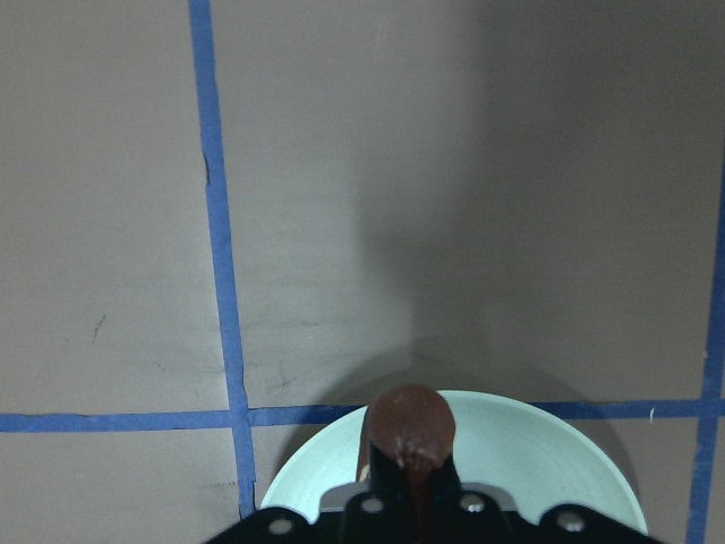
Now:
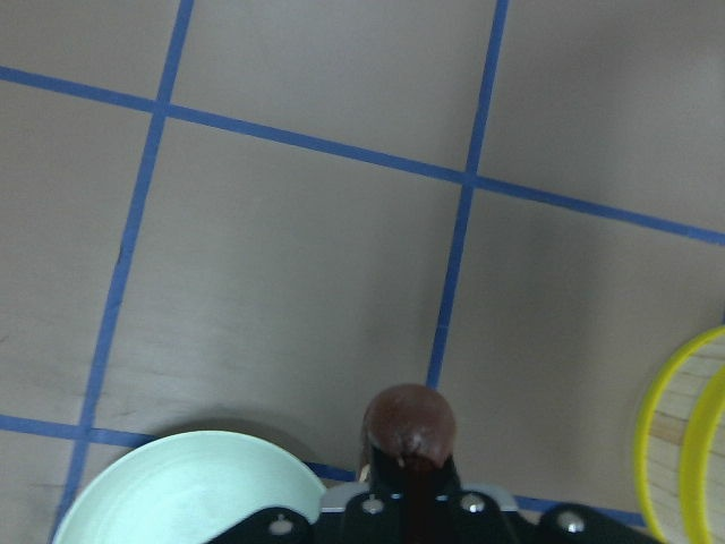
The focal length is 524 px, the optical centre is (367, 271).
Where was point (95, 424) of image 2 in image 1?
[251, 404]
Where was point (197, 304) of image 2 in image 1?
[336, 215]
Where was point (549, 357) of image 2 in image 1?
out of view
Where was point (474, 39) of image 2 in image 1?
out of view
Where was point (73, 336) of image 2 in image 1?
[184, 298]
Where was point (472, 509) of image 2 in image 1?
on the gripper
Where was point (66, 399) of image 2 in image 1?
[204, 380]
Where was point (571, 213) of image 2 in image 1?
out of view
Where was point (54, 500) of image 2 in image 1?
[232, 499]
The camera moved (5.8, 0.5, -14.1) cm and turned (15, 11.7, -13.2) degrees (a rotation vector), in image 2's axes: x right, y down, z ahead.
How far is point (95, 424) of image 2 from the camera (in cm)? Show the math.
Same point in image 1: (251, 404)
Lens distortion: small
Without the rotation = (251, 404) rotated by (-15, -11.7, 13.2) degrees = (61, 530)
Disparity in y = 530 - 424 = 106 px
Pixels from centre = 530 - 271 = 259 px
Depth = (focal length × move down - pixels from centre × move ahead) / disparity = (524 × 0.5 - 259 × (-14.1)) / 106 = (262 - (-3651.9)) / 106 = 3913.9 / 106 = 36.9 cm
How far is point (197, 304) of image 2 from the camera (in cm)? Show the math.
Same point in image 1: (336, 215)
Lens distortion: small
Without the rotation = (336, 215) rotated by (-15, -11.7, 13.2) degrees = (224, 334)
Disparity in y = 334 - 304 = 30 px
Pixels from centre = 334 - 271 = 63 px
Depth = (focal length × move down - pixels from centre × move ahead) / disparity = (524 × 0.5 - 63 × (-14.1)) / 30 = (262 - (-888.3)) / 30 = 1150.3 / 30 = 38.3 cm
